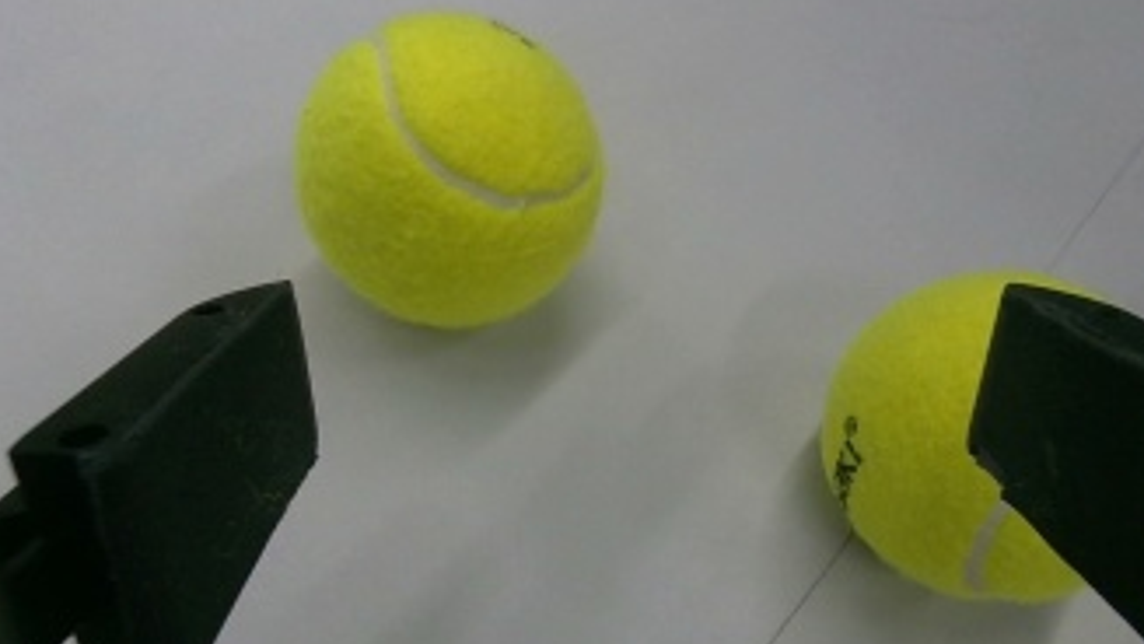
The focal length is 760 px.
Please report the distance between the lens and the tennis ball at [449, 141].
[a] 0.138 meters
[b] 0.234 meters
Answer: a
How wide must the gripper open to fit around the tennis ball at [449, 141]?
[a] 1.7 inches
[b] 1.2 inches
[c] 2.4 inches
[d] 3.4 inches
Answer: c
